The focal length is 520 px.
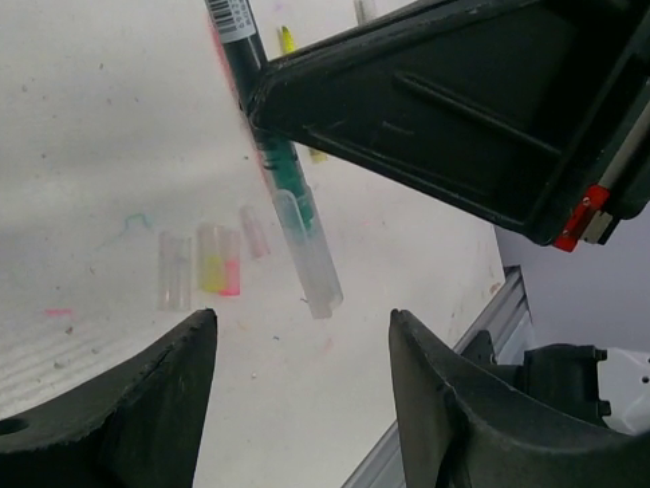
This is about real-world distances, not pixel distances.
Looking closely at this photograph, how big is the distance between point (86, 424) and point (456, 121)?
107 mm

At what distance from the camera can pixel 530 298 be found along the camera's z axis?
79.8cm

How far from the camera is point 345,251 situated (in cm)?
42.7

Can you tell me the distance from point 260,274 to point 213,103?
0.370 ft

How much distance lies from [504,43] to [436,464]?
99 millimetres

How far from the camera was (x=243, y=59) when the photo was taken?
12.8cm

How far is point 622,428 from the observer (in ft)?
1.398

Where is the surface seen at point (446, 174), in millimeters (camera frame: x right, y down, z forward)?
(33, -19, 140)

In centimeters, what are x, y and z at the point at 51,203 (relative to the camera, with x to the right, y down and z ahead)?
(-12.5, -1.9, 23.9)

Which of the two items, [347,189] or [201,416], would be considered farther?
[347,189]

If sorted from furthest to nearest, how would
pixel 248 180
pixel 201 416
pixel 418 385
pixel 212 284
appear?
1. pixel 248 180
2. pixel 212 284
3. pixel 201 416
4. pixel 418 385

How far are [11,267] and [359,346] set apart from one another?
0.272m

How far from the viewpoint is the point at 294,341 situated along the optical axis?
0.363 metres

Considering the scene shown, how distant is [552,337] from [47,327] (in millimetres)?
742

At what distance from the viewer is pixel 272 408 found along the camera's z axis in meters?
0.338

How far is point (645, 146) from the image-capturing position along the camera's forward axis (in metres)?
0.131

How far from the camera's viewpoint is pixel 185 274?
29.5 centimetres

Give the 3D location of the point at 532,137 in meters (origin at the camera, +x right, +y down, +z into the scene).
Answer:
(0.055, -0.028, 0.135)

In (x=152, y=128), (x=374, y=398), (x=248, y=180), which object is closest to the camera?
(x=152, y=128)

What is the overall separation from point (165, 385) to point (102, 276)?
0.175 metres

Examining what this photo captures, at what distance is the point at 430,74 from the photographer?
0.128 metres

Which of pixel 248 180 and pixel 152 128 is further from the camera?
pixel 248 180

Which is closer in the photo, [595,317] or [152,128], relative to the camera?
[152,128]
